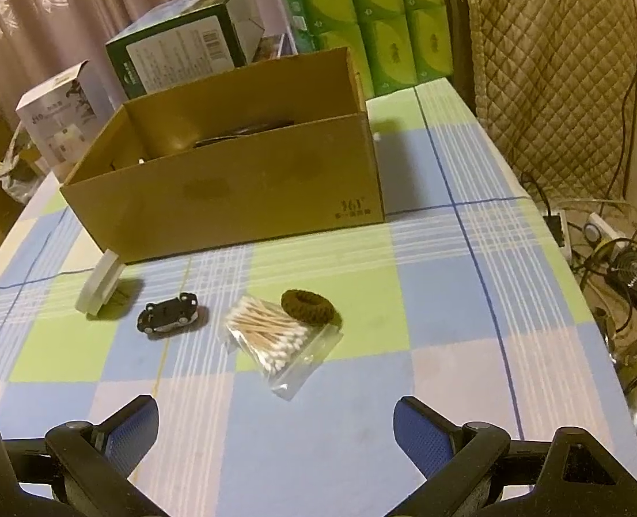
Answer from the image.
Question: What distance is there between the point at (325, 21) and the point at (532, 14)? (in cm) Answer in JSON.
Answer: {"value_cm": 39.9}

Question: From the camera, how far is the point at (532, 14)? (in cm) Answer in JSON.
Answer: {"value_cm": 62.4}

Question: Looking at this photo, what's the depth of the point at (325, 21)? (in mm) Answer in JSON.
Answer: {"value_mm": 561}

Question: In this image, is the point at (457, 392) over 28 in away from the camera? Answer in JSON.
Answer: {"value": false}

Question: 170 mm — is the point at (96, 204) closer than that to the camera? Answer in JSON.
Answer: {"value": false}

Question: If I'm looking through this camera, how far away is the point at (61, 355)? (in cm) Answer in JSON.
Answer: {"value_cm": 40.2}

